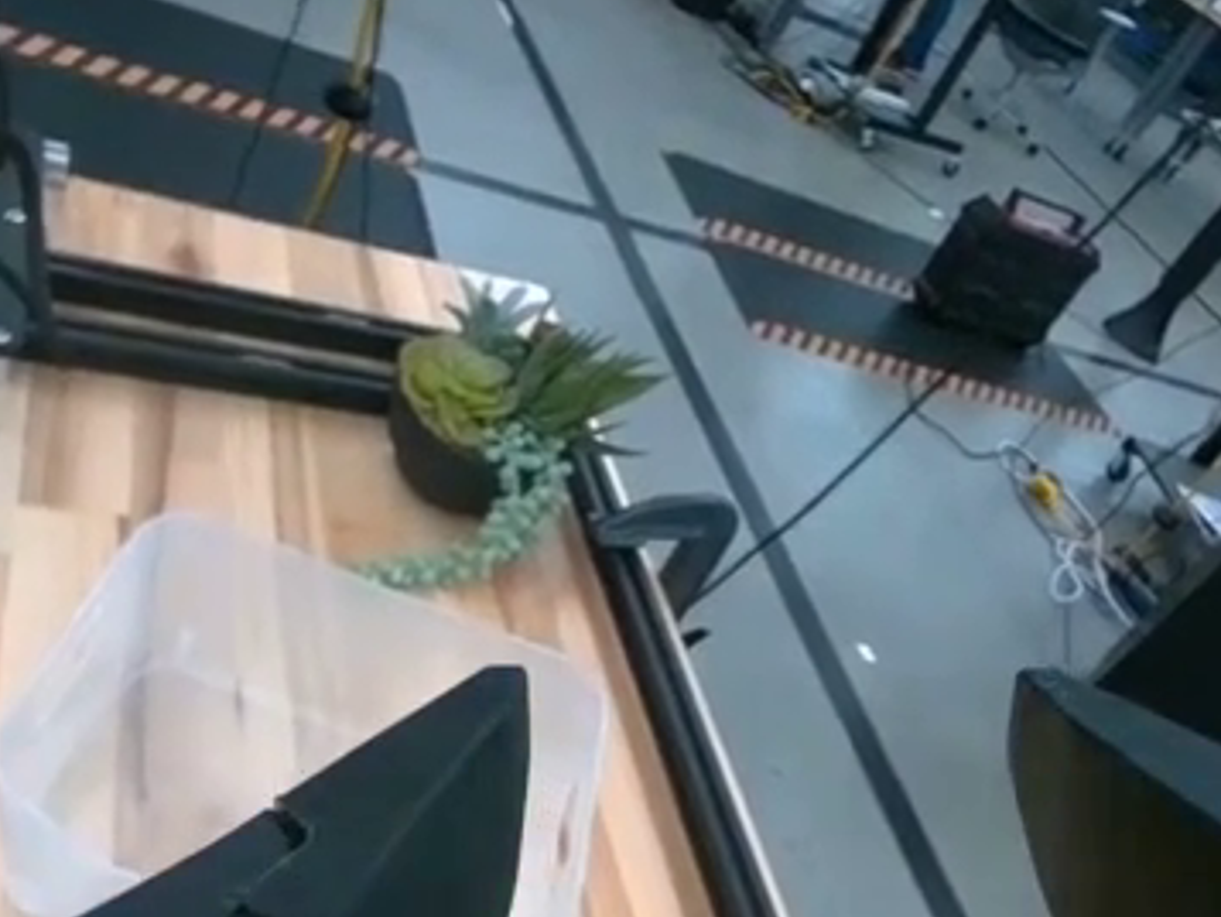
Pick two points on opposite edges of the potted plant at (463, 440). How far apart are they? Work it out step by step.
Real size ≈ 10.6 cm
Opposite edges: (393, 397), (561, 501)
Size in pixels = √((561 - 393)² + (501 - 397)²) = 198 px
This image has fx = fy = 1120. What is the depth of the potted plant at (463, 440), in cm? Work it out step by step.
Depth = focal length · real size / size in pixels = 1120 · 10.6 / 198 = 60.0 cm
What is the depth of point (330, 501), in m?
0.592
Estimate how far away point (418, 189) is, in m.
2.693
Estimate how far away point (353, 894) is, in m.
0.063
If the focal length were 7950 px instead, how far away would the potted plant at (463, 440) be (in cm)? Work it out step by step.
Depth = focal length · real size / size in pixels = 7950 · 10.6 / 198 = 425.6 cm
